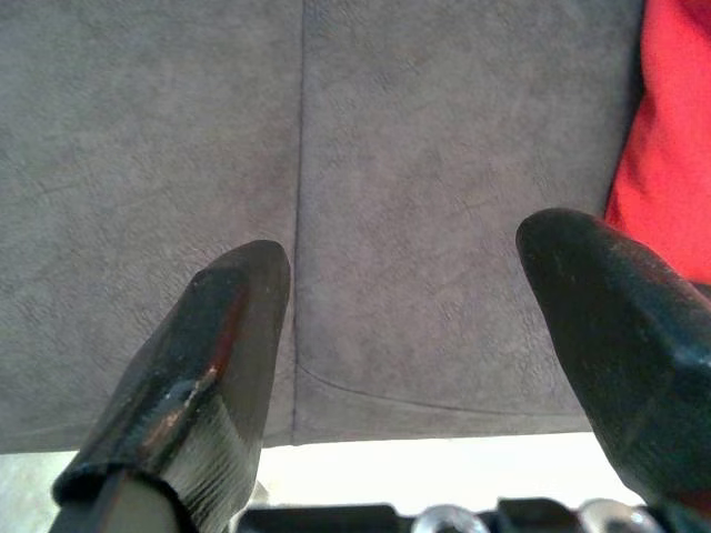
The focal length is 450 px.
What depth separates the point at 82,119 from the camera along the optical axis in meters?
0.233

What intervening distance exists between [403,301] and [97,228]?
177 millimetres

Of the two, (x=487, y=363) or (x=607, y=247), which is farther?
(x=487, y=363)

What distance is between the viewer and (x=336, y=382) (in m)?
0.290

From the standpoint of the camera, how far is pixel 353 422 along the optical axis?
309 mm

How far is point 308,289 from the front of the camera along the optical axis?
0.272 meters

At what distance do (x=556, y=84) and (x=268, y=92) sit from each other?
0.611 feet

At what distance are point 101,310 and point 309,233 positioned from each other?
0.122 metres

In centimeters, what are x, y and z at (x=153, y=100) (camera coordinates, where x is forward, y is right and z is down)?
(24.5, -11.1, -8.5)

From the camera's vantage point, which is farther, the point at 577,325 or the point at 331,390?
the point at 331,390

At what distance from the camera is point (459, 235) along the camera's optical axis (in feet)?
0.905

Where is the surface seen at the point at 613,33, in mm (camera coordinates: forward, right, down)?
(302, 178, -151)

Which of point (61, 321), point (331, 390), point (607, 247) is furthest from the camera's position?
point (331, 390)

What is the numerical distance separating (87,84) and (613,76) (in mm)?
323

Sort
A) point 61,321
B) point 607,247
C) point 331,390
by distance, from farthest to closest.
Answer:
point 331,390, point 61,321, point 607,247

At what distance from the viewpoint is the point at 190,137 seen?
25.0cm

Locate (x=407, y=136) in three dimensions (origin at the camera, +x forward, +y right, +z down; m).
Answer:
(0.277, 0.033, -0.074)

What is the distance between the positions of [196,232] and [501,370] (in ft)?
0.706

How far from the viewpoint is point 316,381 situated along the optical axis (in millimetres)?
289

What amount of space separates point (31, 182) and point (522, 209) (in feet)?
0.907

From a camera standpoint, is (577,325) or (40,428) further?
(40,428)

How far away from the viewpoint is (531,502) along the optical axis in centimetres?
5.6

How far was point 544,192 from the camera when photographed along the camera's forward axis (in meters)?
0.281
